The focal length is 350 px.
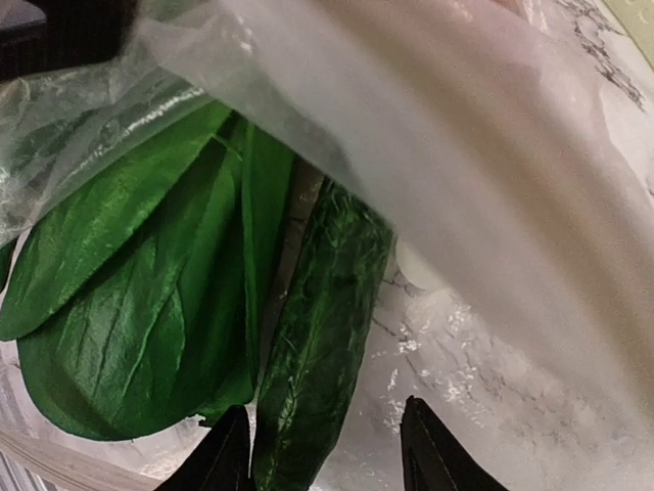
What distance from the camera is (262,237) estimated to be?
96 mm

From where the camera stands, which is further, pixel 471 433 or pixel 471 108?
pixel 471 108

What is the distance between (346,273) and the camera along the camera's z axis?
0.10 meters

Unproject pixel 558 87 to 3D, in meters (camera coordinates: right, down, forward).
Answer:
(0.113, -0.073, 0.128)

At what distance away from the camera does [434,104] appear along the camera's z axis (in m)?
0.14

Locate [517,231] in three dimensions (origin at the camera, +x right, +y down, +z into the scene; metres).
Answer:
(0.076, -0.004, 0.120)

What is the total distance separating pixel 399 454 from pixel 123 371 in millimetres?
97

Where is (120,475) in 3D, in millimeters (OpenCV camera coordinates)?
(-96, 112, 125)

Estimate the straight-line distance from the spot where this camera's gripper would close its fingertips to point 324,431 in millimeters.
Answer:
9

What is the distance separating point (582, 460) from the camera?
0.309ft

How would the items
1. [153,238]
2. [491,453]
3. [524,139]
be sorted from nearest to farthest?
[153,238] → [491,453] → [524,139]

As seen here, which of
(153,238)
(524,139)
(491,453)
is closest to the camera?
(153,238)

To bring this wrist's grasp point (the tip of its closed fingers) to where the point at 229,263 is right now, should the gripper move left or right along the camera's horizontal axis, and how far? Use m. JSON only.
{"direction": "left", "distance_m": 0.024}

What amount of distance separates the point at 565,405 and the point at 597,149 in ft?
0.36

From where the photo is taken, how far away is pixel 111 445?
12.9cm

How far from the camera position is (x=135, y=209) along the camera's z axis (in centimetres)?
7.7

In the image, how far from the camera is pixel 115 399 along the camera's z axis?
0.07 meters

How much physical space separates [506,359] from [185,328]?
10.7 centimetres

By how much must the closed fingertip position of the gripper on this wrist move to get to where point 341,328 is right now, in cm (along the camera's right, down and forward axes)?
(0.5, -2.9, -0.1)

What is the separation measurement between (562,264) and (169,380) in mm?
139

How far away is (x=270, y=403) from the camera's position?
86 mm

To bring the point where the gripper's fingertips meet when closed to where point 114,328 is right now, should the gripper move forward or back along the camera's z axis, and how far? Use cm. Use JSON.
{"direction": "back", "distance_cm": 1.8}

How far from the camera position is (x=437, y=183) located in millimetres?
130

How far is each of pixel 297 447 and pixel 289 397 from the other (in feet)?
0.05

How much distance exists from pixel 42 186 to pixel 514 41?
0.20 m
